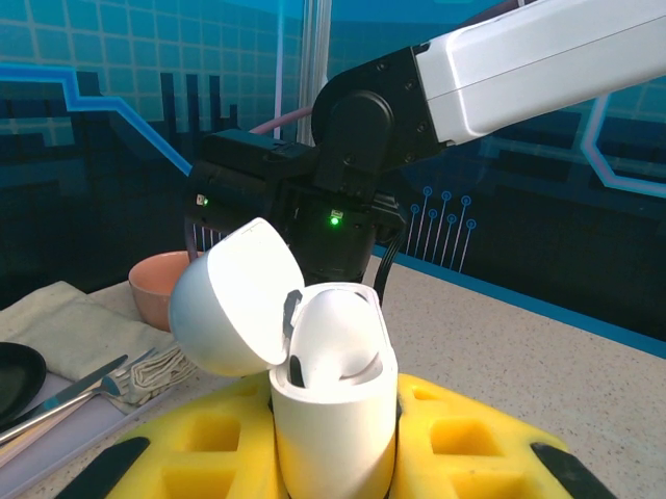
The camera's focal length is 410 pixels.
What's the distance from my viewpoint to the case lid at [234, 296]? 2.3 inches
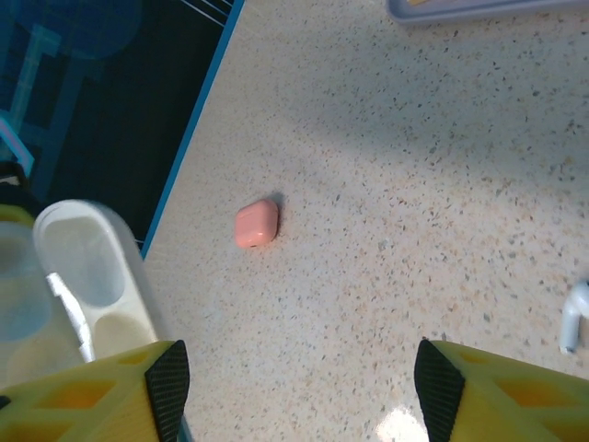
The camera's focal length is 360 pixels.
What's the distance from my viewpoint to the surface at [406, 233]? 9.4 inches
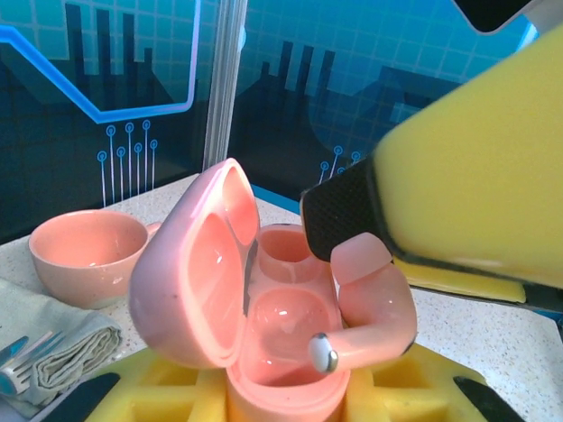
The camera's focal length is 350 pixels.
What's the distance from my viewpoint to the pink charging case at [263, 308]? 2.8 inches
